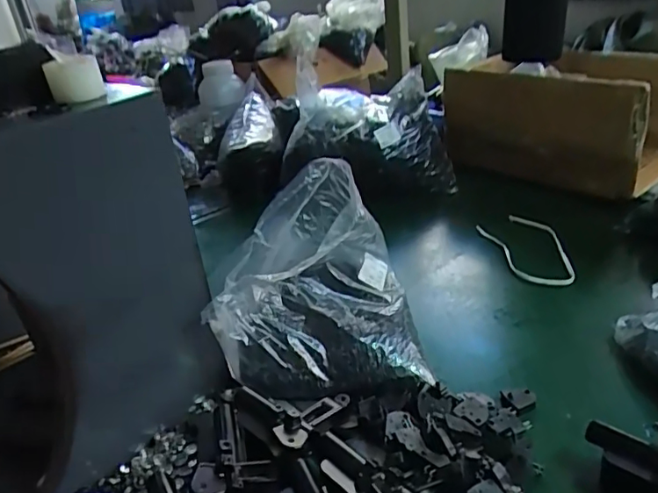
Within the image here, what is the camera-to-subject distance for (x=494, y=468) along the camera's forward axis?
393 millimetres

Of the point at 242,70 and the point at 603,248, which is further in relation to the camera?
the point at 242,70

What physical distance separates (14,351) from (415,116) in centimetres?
66.9

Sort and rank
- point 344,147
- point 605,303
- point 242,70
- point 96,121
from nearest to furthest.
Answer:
point 96,121 < point 605,303 < point 344,147 < point 242,70

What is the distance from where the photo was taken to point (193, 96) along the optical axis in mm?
1420

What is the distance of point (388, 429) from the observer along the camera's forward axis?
0.424 m

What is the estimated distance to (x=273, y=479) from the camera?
38.6 cm

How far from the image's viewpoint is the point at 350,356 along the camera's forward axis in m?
0.498

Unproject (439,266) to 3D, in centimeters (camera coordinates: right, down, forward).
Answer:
(14.1, 2.5, 68.8)

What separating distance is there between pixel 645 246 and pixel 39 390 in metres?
0.704

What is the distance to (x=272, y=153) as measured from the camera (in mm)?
988

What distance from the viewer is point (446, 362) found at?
540 millimetres

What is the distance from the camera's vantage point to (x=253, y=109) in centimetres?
107.0

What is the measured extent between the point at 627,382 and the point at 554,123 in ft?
1.540

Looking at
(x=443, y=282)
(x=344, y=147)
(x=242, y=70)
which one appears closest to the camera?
(x=443, y=282)

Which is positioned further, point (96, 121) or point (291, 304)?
point (291, 304)

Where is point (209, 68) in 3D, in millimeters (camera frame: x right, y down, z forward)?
(-274, -407, 1237)

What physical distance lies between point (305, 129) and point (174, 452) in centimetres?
60.9

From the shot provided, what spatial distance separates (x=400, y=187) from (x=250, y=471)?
1.910 feet

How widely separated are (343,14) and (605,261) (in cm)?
91.7

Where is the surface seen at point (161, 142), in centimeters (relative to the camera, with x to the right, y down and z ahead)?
(-12.8, -8.0, 41.4)

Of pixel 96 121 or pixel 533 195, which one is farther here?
pixel 533 195

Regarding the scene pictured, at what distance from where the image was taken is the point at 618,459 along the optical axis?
387mm
